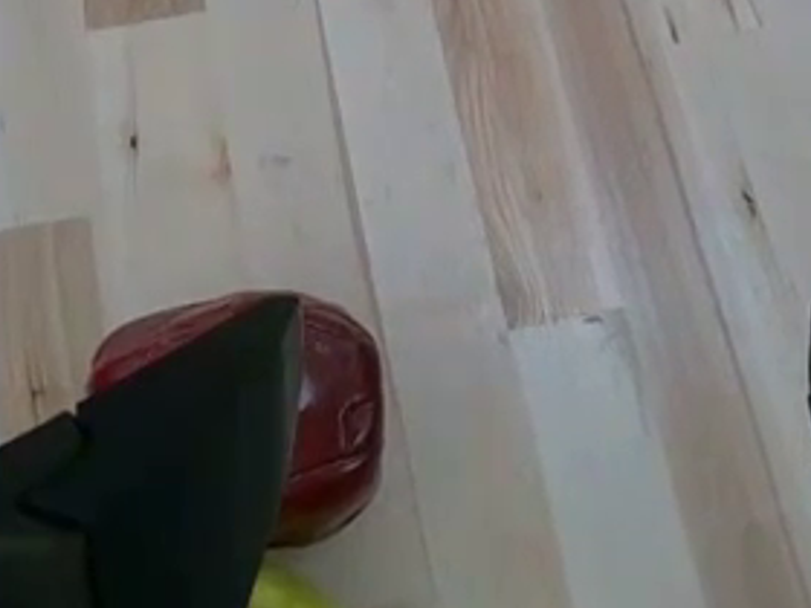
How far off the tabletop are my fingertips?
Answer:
22.9 cm.
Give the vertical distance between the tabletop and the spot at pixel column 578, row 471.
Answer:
0.0 cm.
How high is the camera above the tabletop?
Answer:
33.7 cm.
